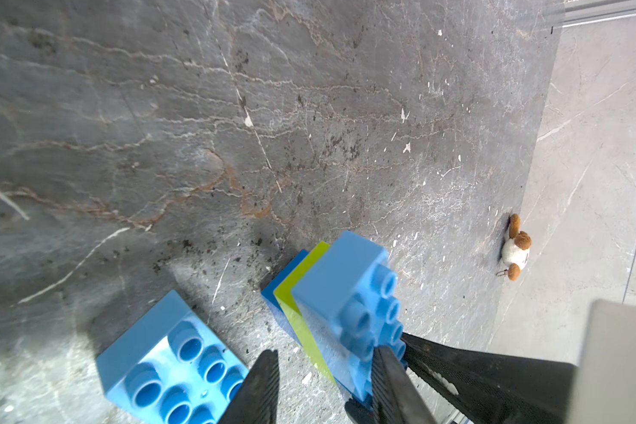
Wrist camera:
[request] If the blue square studded brick near 170,374 were exchanged with the small blue brick near 267,294, would the blue square studded brick near 170,374 have to travel rightward in the camera's view?
[reply] Yes.
[request] Which border of the image, left or right, is farther from the blue square studded brick near 170,374?
[reply] Right.
[request] Turn the image a quarter turn anticlockwise: which of the small blue brick near 267,294 or the blue square studded brick near 170,374 is then nearer the left-hand edge?
[reply] The small blue brick.
